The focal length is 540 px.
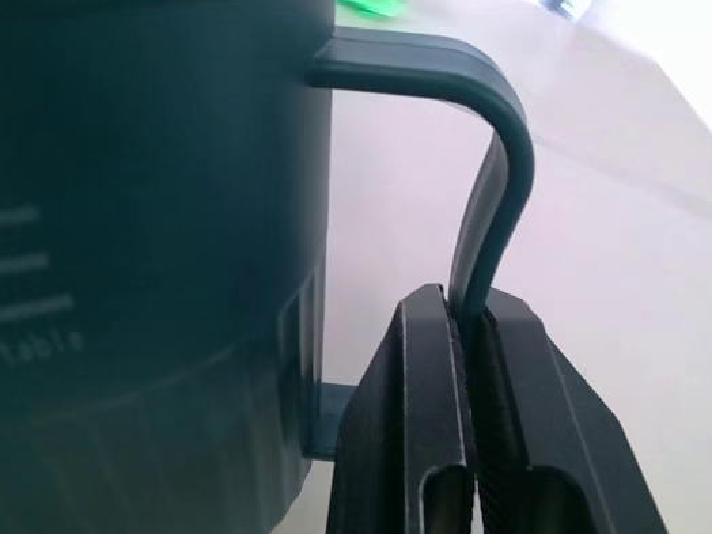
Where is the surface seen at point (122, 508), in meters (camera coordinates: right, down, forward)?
(-0.034, 0.035, 0.078)

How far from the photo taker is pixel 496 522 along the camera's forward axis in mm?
63

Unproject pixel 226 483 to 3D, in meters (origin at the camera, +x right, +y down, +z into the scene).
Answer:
(-0.020, 0.034, 0.085)

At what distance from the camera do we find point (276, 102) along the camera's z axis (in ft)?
0.202

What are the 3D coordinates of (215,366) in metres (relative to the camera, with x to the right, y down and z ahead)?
(-0.018, 0.013, 0.071)

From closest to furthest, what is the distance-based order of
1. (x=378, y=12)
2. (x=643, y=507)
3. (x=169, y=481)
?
1. (x=643, y=507)
2. (x=169, y=481)
3. (x=378, y=12)

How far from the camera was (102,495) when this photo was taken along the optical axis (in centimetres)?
7.5

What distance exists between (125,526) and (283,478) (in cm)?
2.7

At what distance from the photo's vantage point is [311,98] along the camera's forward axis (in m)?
0.066

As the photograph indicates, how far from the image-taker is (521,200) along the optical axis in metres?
0.066

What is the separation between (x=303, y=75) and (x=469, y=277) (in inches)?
1.36

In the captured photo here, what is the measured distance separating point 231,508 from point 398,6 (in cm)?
38.4

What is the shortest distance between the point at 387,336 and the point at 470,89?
1.38 inches

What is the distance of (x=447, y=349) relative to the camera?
7.0 cm

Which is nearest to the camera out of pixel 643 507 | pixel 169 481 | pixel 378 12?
pixel 643 507

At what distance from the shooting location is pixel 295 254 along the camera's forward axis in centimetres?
7.2

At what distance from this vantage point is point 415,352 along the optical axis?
0.229 ft

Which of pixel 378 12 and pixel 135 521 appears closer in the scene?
pixel 135 521

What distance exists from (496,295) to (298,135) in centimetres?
3.8

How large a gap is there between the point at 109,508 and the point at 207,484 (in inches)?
0.54

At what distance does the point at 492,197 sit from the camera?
0.068 meters

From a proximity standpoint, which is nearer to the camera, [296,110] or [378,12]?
[296,110]

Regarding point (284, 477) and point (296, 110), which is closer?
point (296, 110)
